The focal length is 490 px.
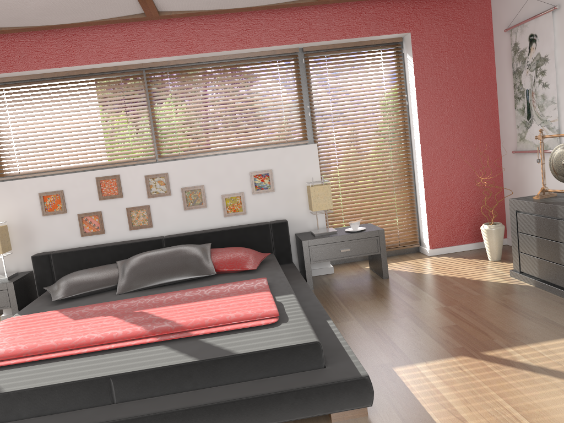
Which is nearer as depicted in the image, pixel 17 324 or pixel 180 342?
pixel 180 342

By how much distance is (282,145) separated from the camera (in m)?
4.61

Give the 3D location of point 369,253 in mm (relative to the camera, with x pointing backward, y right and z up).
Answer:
(-4092, 736, -348)

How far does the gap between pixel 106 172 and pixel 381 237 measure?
2409 millimetres

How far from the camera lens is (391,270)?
4381 mm

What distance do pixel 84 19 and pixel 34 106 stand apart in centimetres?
105

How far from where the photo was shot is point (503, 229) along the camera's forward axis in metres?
4.19

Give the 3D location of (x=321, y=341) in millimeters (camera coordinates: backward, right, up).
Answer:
(-2476, 202, -660)

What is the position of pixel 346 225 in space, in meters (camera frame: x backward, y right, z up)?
(-4.78, 0.63, -0.14)

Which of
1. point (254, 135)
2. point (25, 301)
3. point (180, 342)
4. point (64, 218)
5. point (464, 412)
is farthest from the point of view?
point (254, 135)

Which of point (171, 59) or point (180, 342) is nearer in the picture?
point (180, 342)

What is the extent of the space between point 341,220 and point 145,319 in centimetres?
257

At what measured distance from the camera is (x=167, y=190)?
14.0 ft

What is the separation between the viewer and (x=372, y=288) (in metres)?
3.91

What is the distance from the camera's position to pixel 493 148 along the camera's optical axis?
4.69m

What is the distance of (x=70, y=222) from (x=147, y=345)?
2.23 m

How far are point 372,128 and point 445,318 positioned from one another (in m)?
2.26

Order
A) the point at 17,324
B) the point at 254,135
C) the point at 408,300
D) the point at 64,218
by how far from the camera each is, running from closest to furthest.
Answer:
1. the point at 17,324
2. the point at 408,300
3. the point at 64,218
4. the point at 254,135

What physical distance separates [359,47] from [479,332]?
294 cm

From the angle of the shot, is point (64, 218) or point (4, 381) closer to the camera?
point (4, 381)

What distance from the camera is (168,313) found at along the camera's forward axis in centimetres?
269

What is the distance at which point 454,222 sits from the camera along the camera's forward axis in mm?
4724

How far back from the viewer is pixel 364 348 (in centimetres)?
278
